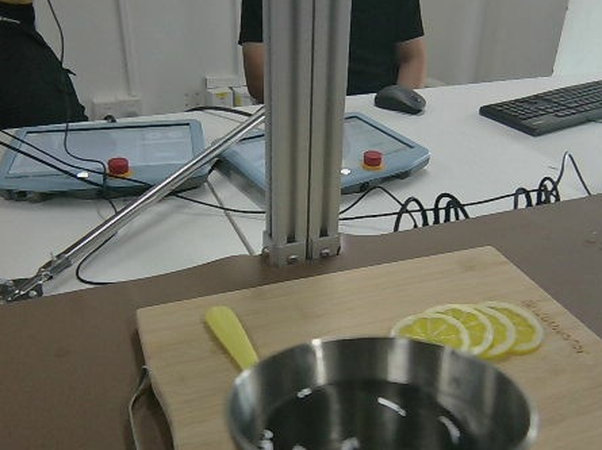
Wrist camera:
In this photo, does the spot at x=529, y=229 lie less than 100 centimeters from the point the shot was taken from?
Yes
